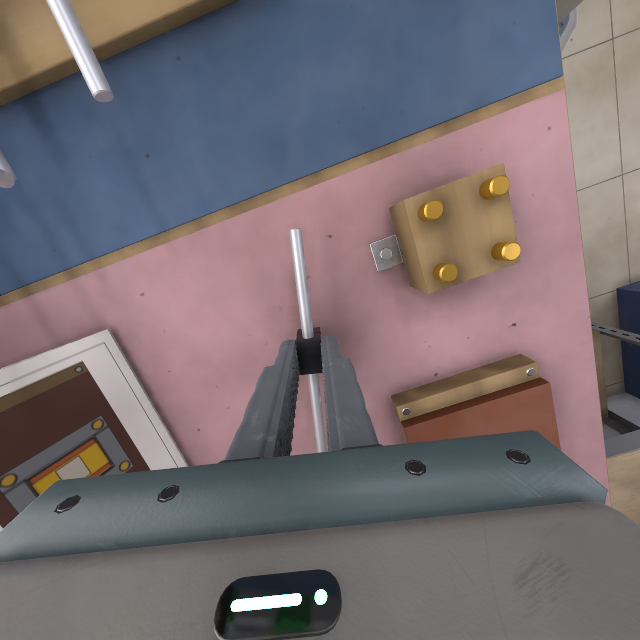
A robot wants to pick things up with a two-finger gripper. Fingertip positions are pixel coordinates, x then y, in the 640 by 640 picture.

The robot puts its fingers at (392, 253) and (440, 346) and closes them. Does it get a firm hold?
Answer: No

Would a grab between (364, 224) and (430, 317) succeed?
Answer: No

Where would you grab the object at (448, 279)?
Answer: [[422, 179], [483, 280]]

